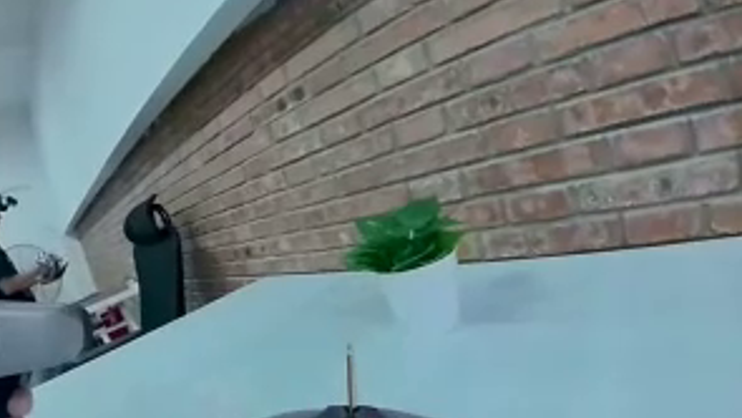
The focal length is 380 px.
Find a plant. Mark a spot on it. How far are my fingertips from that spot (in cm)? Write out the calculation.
Where the fingertips would meet: at (341, 402), depth ≈ 10.7 cm
Plant: at (413, 237), depth ≈ 43.7 cm
Forward = object depth - fingertip depth = 43.7 - 10.7 = 33.0 cm
Right of the fingertips ≈ 6.3 cm
Down from the fingertips ≈ -3.6 cm
Straight-line distance = sqrt(forward^2 + right^2 + down^2) = sqrt(33.0^2 + 6.3^2 + (-3.6)^2) = 33.8 cm
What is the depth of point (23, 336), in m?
0.122
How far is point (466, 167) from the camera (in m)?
0.635
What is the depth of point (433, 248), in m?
0.430
